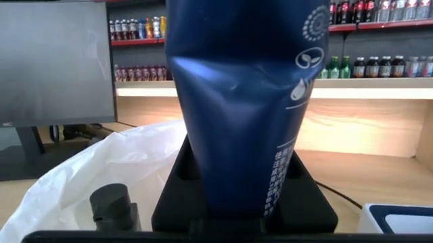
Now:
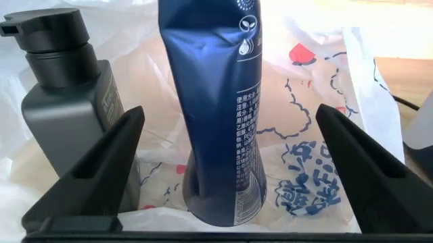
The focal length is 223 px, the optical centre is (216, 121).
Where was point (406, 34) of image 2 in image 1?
[366, 137]
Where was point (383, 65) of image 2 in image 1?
[353, 162]
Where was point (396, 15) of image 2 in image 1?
[354, 123]
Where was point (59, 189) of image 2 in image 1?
on the gripper
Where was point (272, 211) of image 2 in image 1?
out of view
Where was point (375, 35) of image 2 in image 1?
[343, 137]
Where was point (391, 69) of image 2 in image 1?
[359, 166]
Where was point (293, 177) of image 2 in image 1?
out of view
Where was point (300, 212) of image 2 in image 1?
out of view
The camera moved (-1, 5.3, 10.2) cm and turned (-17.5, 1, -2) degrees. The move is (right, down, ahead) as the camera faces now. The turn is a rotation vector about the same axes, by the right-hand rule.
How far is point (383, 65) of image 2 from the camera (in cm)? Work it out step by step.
Match in image 1: (353, 162)
Lens distortion: small
Corrected for the turn = (353, 162) rotated by (17.5, -1, 2) degrees = (346, 98)
Shift in x = 346 - 383 = -37 px
Pixels from centre = 346 - 216 = 130 px
Depth = (focal length * move right - pixels from centre * move ahead) / shift = (223 * (-1) - 130 * 10.2) / (-37) = (-223 - 1326) / (-37) = -1549 / (-37) = 41.9 cm
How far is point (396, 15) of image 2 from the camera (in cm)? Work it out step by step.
Match in image 1: (354, 123)
Lens distortion: small
Corrected for the turn = (354, 123) rotated by (17.5, -1, 2) degrees = (355, 58)
Shift in y = 58 - 15 = 43 px
Pixels from centre = 58 - 121 = -63 px
Depth = (focal length * move down - pixels from centre * move ahead) / shift = (223 * 5.3 - (-63) * 10.2) / 43 = (1181.9 - (-642.6)) / 43 = 1824.5 / 43 = 42.4 cm
